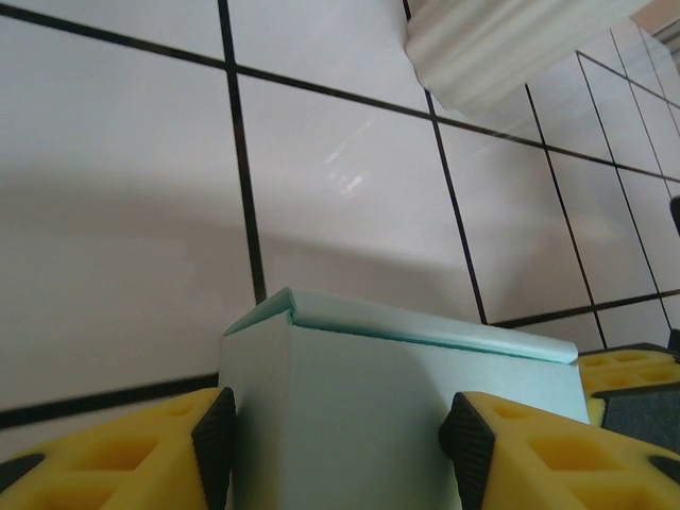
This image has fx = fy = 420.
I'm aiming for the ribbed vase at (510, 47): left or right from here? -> right
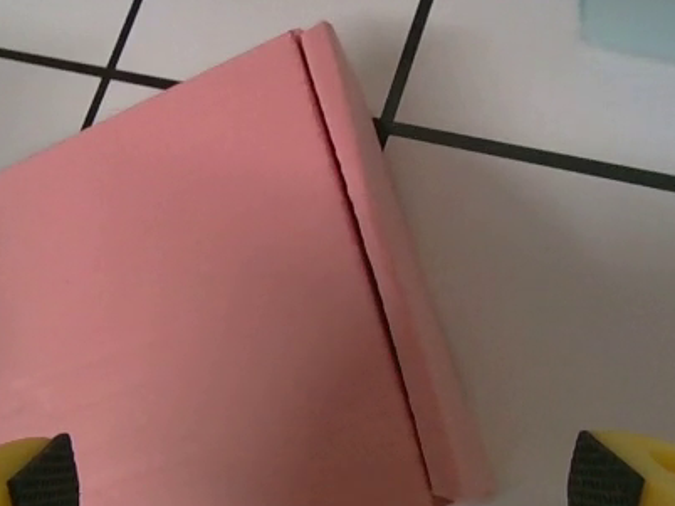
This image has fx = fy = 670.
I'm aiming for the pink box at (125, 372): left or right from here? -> left
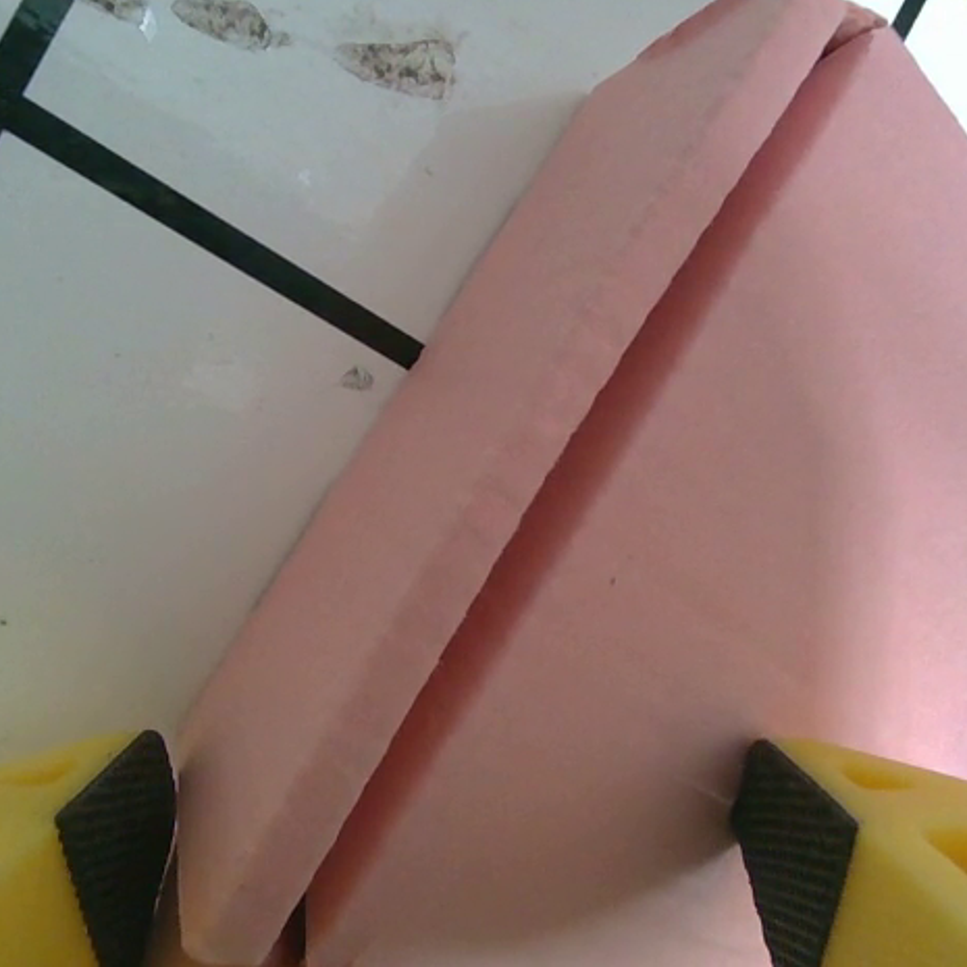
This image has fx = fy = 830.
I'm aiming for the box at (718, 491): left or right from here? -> right
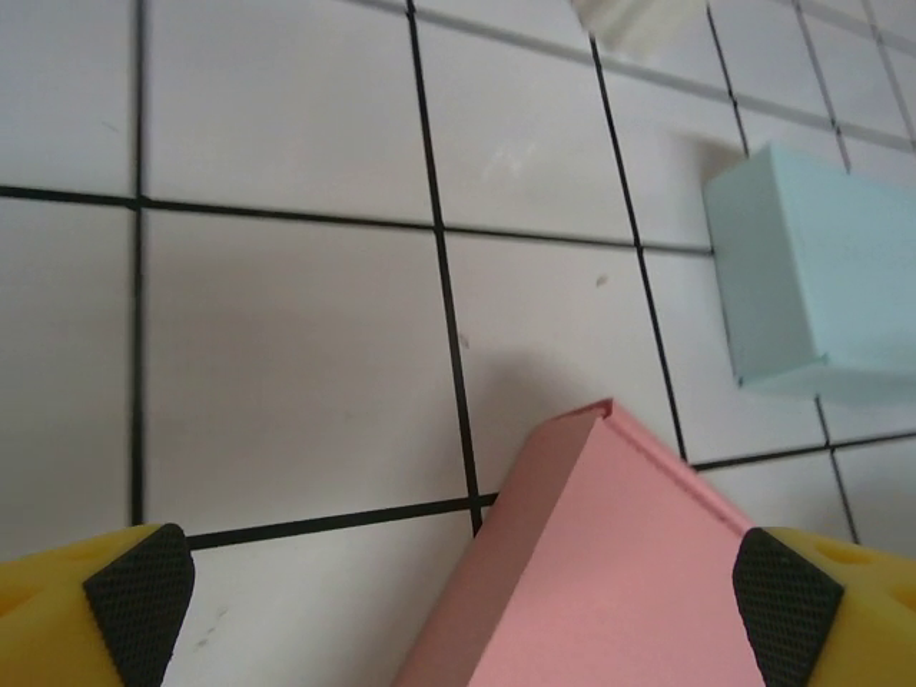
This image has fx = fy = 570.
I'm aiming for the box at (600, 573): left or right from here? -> right
